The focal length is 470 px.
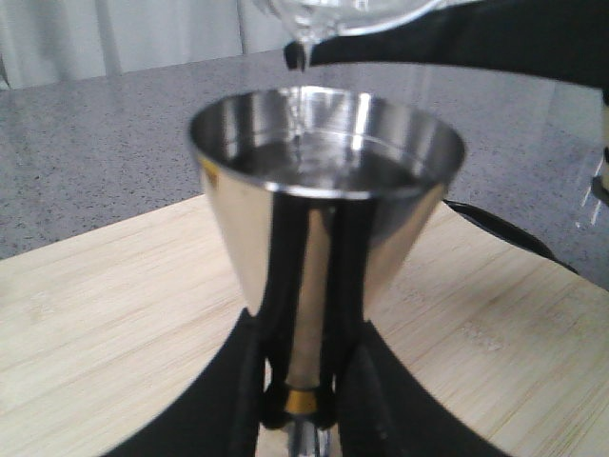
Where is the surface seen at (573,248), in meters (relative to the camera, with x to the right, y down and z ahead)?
(0.181, 0.026, 0.320)

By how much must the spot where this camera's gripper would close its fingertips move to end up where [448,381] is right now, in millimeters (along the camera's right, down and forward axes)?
(63, 42, 89)

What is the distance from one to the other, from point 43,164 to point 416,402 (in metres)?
0.38

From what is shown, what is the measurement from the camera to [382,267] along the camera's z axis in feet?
0.26

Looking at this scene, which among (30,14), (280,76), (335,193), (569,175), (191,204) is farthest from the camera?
(280,76)

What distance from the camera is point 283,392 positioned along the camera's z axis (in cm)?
7.8

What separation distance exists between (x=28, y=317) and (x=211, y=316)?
8.5 centimetres

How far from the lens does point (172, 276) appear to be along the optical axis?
251mm

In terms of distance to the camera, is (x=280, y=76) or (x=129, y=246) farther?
(x=280, y=76)

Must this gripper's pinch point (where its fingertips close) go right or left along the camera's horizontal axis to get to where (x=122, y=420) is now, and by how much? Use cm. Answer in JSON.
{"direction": "left", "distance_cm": 7.0}

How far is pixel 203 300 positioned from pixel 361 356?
16.2 cm

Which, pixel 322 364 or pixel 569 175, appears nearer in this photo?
pixel 322 364

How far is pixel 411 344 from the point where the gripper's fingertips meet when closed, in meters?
0.12

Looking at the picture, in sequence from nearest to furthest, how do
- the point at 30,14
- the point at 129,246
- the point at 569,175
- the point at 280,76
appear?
the point at 129,246
the point at 569,175
the point at 30,14
the point at 280,76

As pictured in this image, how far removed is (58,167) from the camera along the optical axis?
374 millimetres

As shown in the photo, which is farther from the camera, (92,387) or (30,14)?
(30,14)

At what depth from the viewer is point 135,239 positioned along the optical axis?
0.902ft

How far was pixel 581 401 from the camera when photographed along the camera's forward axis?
0.660 ft

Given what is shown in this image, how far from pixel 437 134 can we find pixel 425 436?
5.2 centimetres

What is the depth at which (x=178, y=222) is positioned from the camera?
11.43 inches

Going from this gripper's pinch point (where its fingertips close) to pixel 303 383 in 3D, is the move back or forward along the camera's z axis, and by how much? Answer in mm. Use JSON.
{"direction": "back", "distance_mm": 26}

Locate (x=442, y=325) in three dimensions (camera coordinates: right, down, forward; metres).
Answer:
(0.067, 0.057, 0.230)

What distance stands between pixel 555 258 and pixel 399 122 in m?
0.25

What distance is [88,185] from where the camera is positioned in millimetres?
355

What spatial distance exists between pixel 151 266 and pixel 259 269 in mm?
194

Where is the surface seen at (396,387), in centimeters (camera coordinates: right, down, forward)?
(1.5, 3.0, 7.9)

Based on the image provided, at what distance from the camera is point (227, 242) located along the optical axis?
8.5cm
